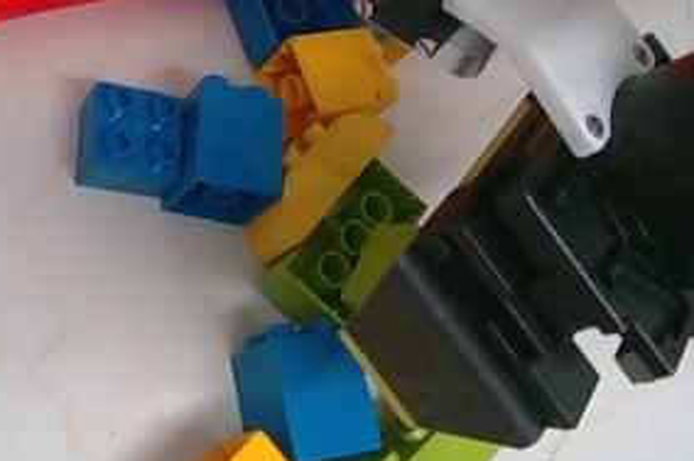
In the camera image, is the blue lego near (305, 393) up or down from the blue brick near (229, 172)?
Down.
Is the width of the blue brick near (229, 172) shorter than 6 cm? (Y/N)
Y.
The blue brick near (229, 172) doesn't move. Which direction in the frame, up or down, does the yellow brick near (327, 74) have to travel to reach it?
Down.
